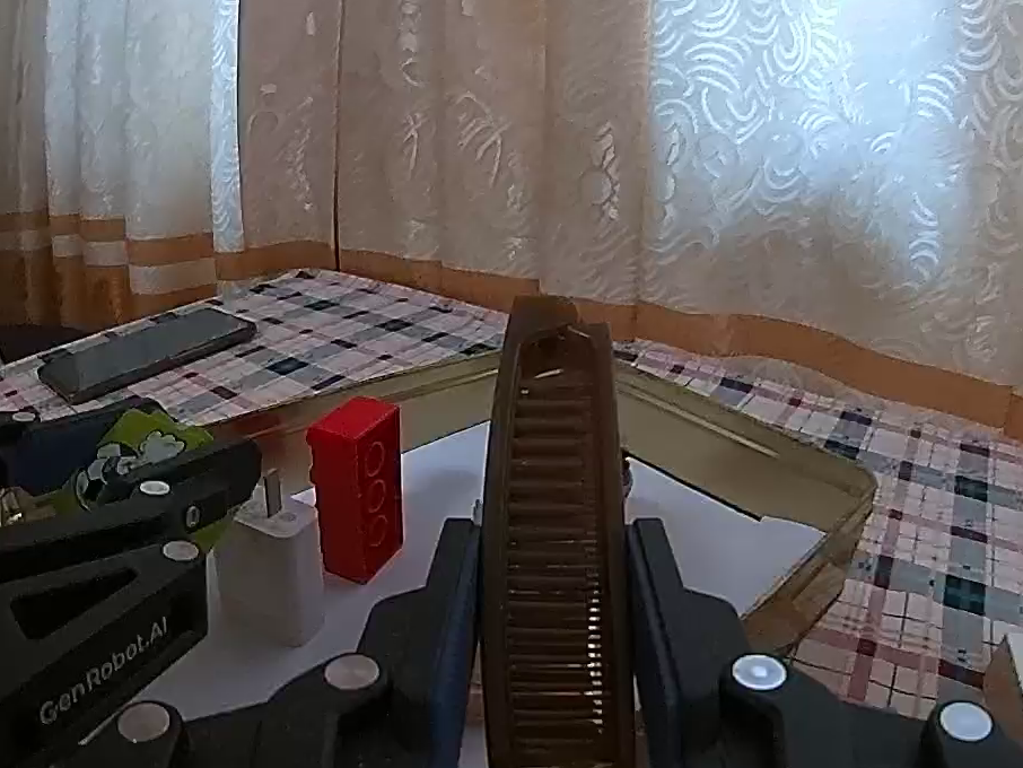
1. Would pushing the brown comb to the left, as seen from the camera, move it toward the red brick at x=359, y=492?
yes
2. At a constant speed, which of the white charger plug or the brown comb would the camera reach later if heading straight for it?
the white charger plug
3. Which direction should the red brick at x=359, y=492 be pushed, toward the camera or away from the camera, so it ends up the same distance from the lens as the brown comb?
toward the camera
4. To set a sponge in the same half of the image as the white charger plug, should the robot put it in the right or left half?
left
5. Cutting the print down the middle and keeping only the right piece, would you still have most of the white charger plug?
no
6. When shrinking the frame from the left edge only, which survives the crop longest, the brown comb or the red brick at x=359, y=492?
the brown comb
